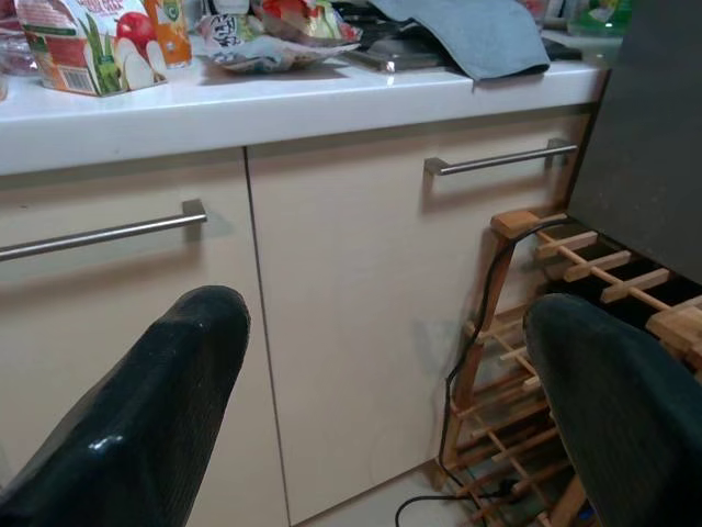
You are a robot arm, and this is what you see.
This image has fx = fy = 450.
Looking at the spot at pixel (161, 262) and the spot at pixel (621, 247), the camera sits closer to the spot at pixel (161, 262).
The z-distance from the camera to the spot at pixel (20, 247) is 32.3 cm.
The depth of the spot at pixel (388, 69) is 44.6 cm.
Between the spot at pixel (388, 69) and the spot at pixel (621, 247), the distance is 31.5 cm.
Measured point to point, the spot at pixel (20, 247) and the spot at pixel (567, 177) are 58.7 cm apart.
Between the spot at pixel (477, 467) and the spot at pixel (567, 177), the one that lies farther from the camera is the spot at pixel (477, 467).
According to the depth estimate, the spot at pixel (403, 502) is 87.0 cm from the camera.
